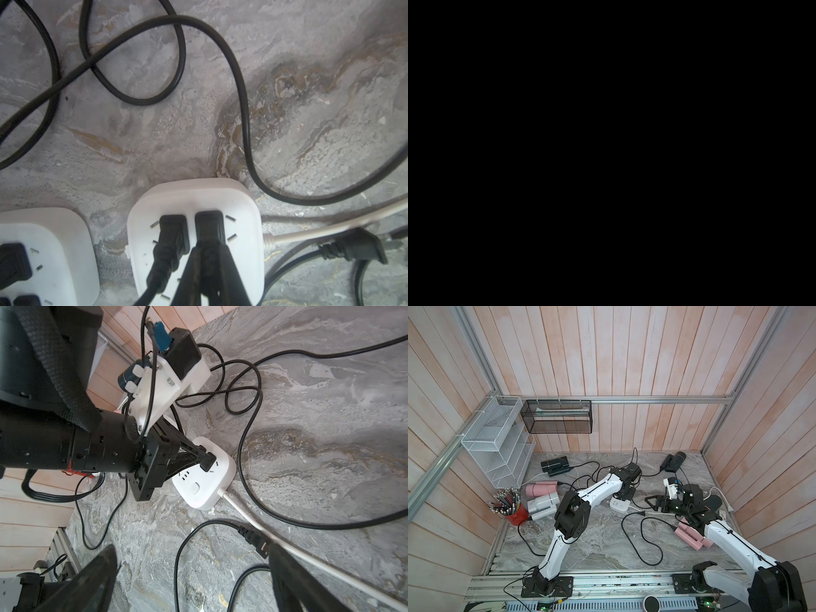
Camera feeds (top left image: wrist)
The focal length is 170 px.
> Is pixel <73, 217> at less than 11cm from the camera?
No.
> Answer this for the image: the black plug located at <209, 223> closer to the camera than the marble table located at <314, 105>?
Yes.
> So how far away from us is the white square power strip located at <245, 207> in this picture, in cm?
11.7cm.
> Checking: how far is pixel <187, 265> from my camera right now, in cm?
7.8cm.
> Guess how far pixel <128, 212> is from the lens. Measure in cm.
15.2cm.
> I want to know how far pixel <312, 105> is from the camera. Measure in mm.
131mm.
